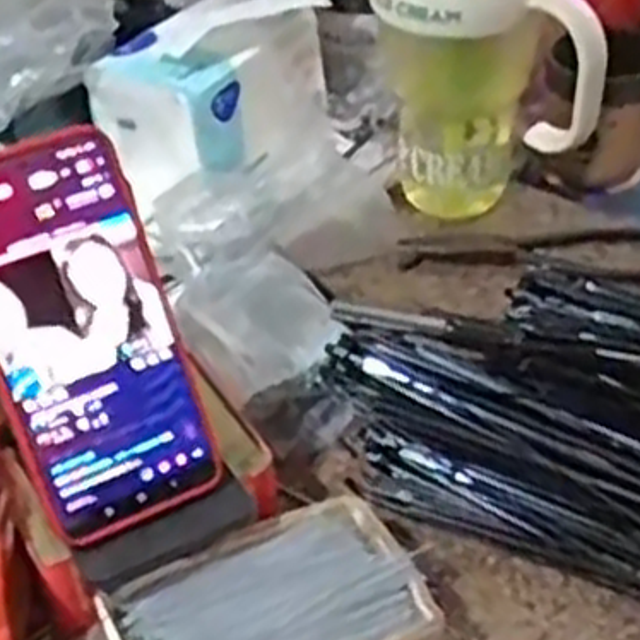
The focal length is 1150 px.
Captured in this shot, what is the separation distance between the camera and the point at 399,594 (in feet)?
1.629

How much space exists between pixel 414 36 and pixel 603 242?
0.596 feet

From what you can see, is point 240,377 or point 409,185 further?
point 409,185

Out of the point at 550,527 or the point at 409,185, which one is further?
the point at 409,185

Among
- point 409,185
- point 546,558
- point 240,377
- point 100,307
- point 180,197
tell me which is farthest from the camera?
point 409,185

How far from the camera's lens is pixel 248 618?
1.588 feet

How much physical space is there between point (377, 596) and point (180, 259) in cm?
27.9

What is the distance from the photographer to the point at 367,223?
75.0cm

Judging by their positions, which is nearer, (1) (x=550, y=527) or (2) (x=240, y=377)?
(1) (x=550, y=527)

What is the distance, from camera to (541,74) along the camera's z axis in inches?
35.35

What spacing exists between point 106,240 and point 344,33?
1.457 ft

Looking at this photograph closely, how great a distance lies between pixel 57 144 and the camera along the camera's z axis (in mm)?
474

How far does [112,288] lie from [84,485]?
0.274ft

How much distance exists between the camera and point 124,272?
1.588 feet

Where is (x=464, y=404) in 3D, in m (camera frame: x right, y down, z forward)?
(0.071, 0.042, 0.563)

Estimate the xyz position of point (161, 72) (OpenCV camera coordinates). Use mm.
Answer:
(-99, -154, 720)

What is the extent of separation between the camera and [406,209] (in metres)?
0.780

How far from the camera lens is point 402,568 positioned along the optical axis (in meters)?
0.503

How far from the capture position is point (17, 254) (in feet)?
1.529

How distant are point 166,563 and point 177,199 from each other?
0.249 metres

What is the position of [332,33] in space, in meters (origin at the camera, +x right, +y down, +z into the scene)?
(0.010, -0.218, 0.882)

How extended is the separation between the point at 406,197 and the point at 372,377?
25.3 cm

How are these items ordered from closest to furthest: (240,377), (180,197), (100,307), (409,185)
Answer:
(100,307), (240,377), (180,197), (409,185)
